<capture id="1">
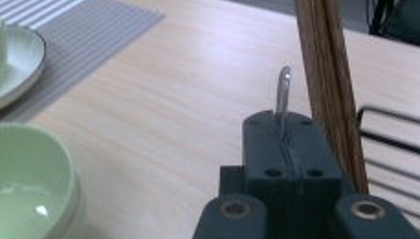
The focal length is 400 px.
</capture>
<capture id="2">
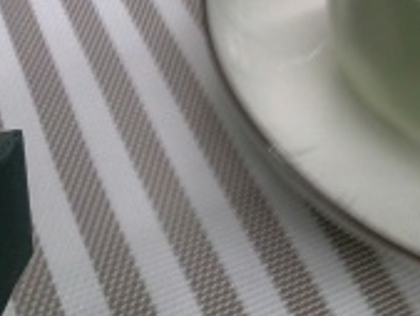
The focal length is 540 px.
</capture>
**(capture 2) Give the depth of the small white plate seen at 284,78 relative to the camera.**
19.9 cm

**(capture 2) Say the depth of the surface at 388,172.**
18.5 cm

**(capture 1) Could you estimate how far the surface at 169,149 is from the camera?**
39.6 cm

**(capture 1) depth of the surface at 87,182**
37.5 cm

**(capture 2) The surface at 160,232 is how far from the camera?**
15.9 cm

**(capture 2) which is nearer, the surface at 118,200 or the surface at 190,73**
the surface at 118,200

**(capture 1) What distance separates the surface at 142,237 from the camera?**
32.8 cm

